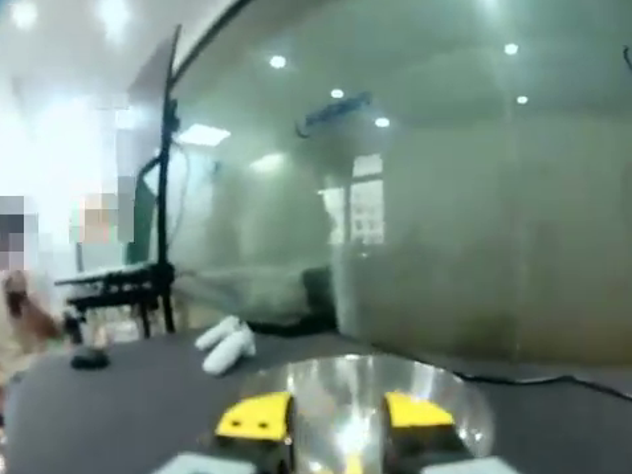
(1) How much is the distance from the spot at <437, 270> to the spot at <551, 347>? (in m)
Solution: ~0.256 meters.
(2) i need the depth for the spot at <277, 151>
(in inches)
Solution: ~29.9 inches.
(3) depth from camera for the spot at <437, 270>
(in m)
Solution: ~0.466 meters.
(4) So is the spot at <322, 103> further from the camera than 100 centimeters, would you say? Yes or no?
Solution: No.
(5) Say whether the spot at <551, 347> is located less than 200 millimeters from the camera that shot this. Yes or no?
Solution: No.
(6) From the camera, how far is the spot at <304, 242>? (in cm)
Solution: ~70.5 centimeters.
